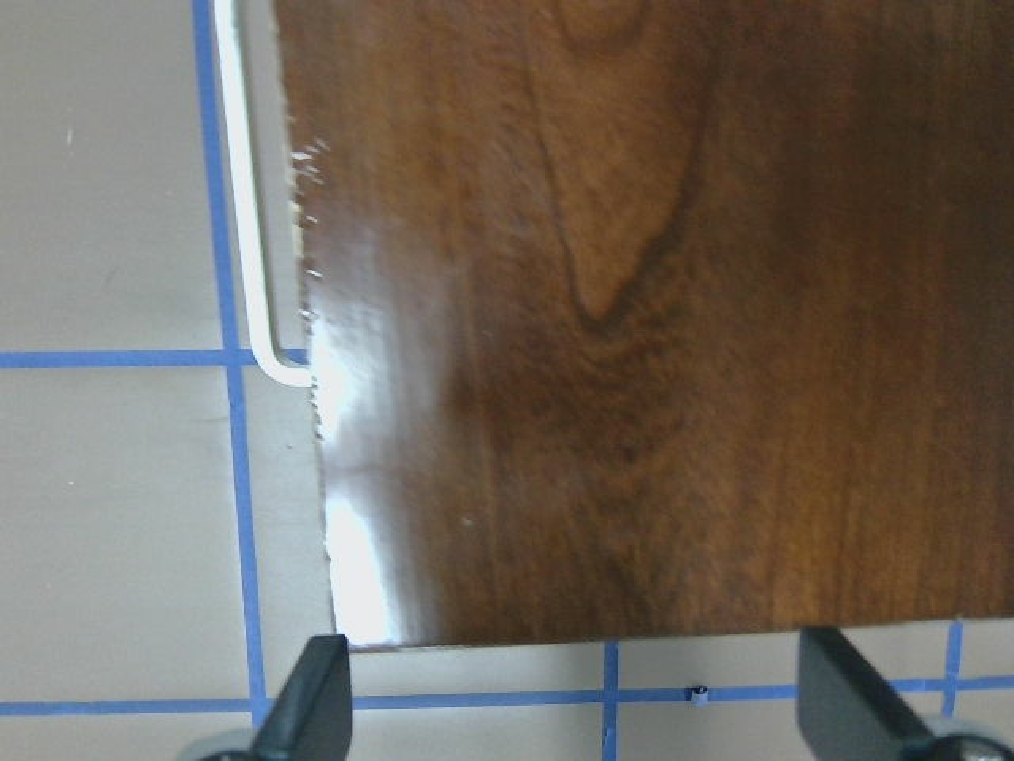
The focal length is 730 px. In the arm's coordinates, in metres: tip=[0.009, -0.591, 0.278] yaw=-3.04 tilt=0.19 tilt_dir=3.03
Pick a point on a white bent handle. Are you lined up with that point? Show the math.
White bent handle: at (265, 328)
Going straight down, the gripper lands at: (558, 627)
Gap right in the picture ~ -0.101 m
Gap up in the picture ~ 0.053 m
Picture right, in the arm's axes = (cos(yaw), sin(yaw)) = (cos(-3.04), sin(-3.04)) = (-0.995, -0.101)
Picture up, in the arm's axes = (-sin(yaw), cos(yaw)) = (0.101, -0.995)
Move = gap right * picture right + gap up * picture up = -0.101 * (-0.995, -0.101) + 0.053 * (0.101, -0.995) = (0.106, -0.043) m
New position = tip + move = (0.009, -0.591) + (0.106, -0.043) = (0.115, -0.634) m
Length of the move = sqrt(0.106**2 + (-0.043)**2) = 0.114 m
Lined up (within 0.02 m)? 0.114 >= 0.02, so no
